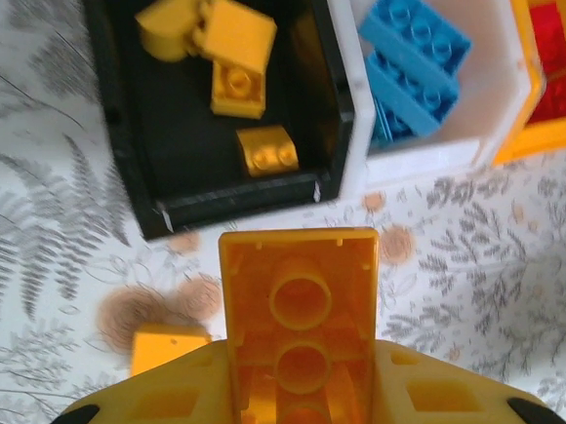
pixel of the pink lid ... No pink lid visible.
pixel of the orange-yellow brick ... column 301, row 309
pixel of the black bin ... column 244, row 193
